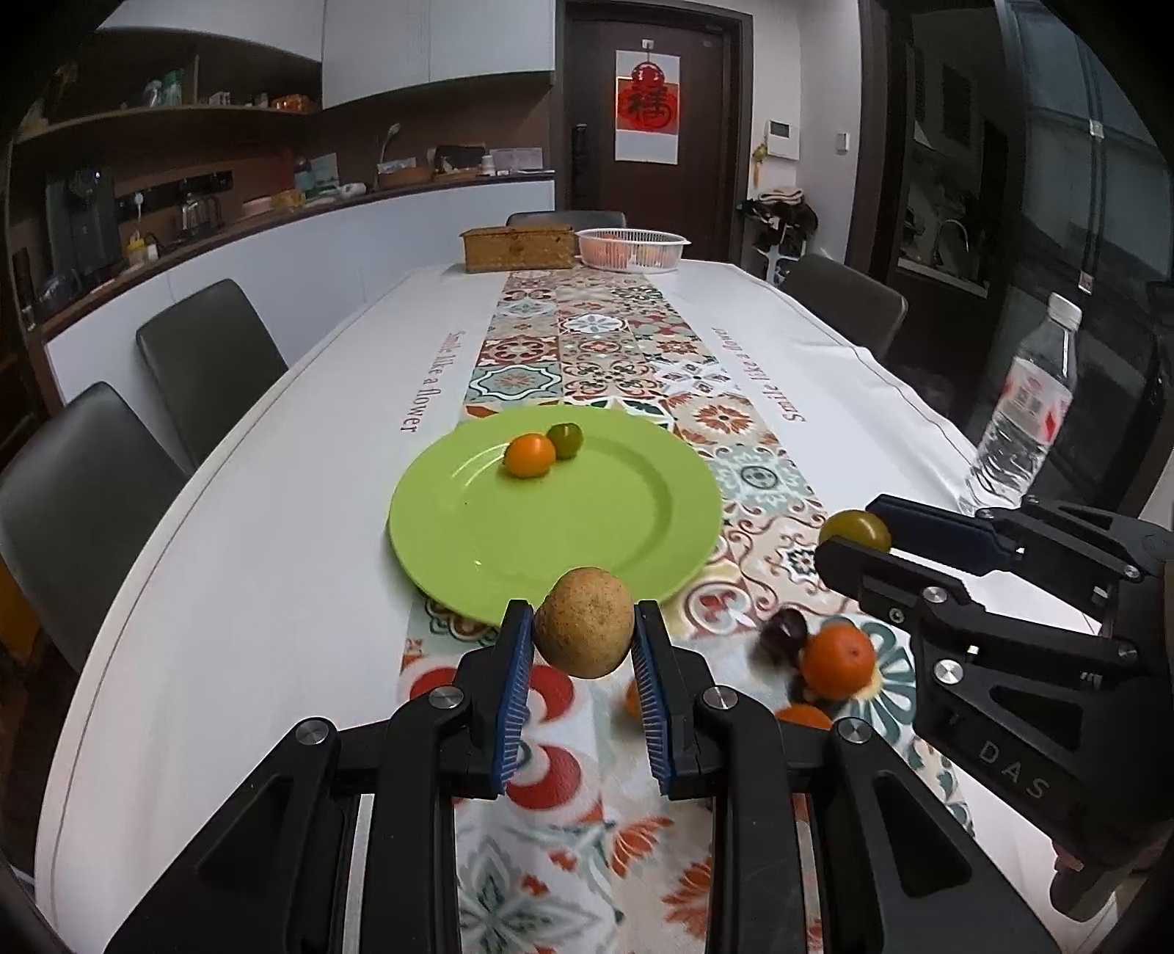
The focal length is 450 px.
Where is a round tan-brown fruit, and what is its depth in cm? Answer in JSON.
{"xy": [584, 632], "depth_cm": 10.1}
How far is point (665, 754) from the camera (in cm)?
6.7
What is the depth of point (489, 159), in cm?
158.5
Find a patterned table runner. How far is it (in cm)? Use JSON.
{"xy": [624, 346], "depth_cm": 54.2}
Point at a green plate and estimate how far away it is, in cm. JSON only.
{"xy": [514, 536], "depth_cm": 28.2}
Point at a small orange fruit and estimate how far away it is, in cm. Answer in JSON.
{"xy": [530, 456], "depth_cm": 31.4}
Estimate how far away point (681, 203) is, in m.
1.99
